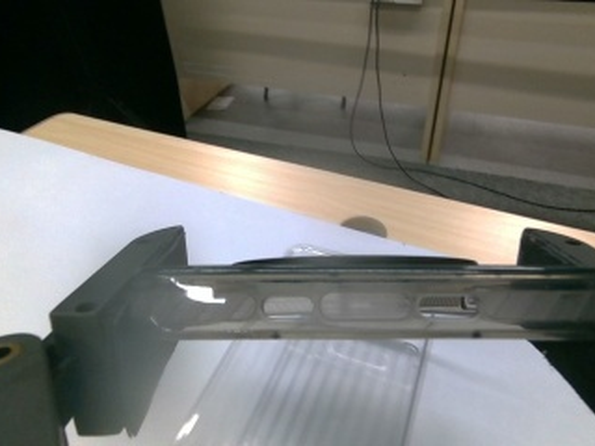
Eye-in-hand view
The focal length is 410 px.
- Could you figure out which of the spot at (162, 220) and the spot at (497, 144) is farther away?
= spot at (497, 144)
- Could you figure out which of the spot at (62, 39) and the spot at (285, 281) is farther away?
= spot at (62, 39)
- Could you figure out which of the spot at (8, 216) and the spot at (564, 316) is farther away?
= spot at (8, 216)
